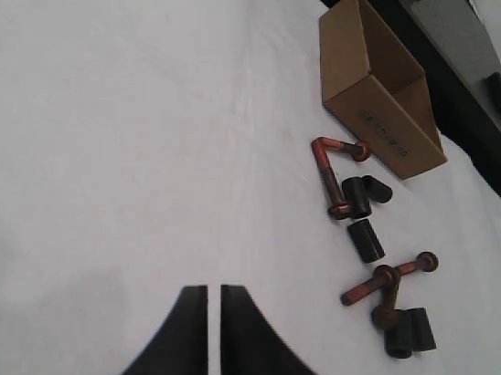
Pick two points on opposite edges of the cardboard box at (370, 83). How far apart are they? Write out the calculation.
Real span ≈ 21.0 cm
Edge pixels: (320, 21), (437, 165)
Span in pixels = √((437 − 320)² + (165 − 21)²) = 186 px
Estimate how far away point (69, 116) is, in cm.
23.9
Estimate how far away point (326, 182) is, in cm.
38.4
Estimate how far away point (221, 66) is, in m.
0.352
